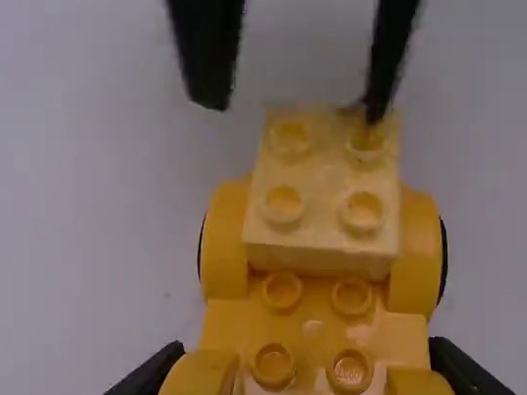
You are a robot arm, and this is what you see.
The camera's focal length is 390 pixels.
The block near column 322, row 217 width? Roughly 3.3cm
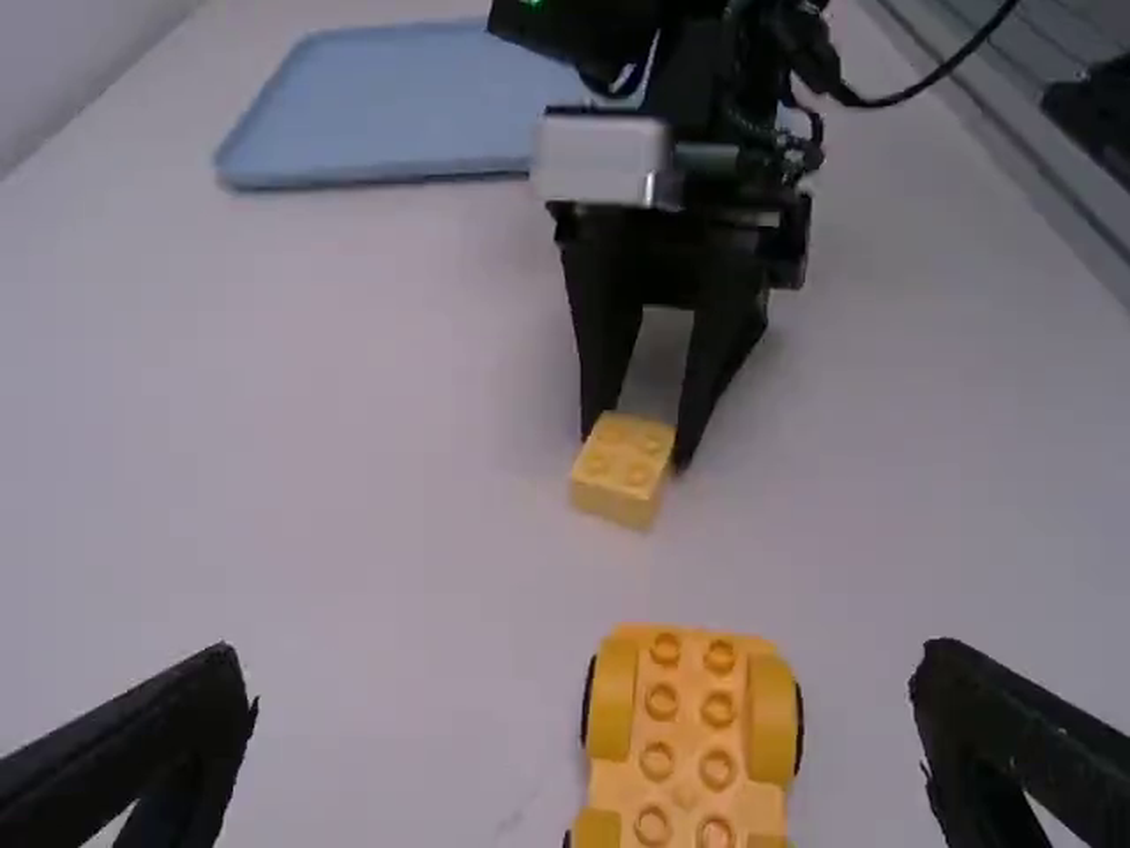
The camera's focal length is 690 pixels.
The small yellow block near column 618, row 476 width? Roughly 3.4cm
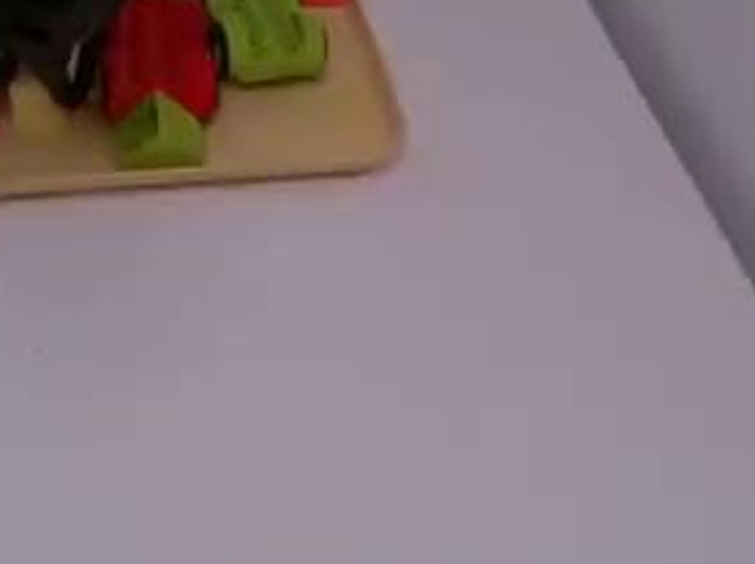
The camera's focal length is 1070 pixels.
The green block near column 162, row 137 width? Roughly 4.3cm
